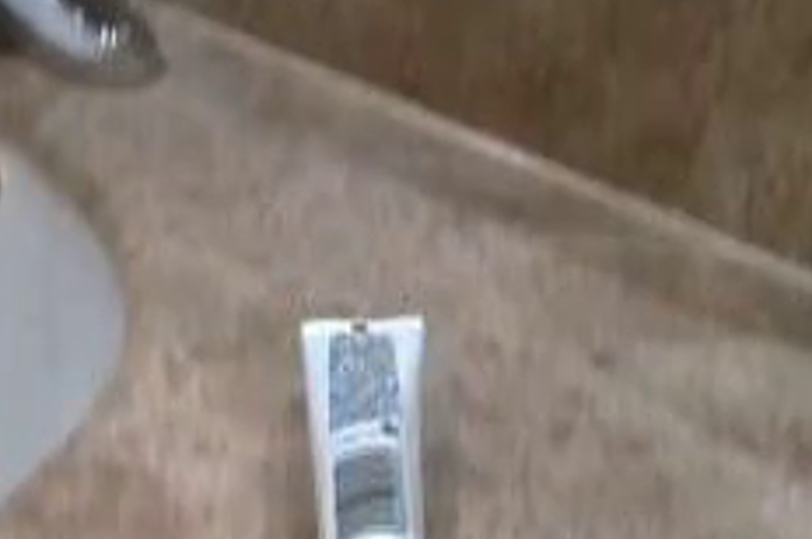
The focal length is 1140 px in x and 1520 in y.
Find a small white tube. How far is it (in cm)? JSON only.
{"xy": [365, 365], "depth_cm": 26.3}
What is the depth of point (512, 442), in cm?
32.2
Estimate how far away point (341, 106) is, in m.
0.50
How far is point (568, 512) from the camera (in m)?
0.30
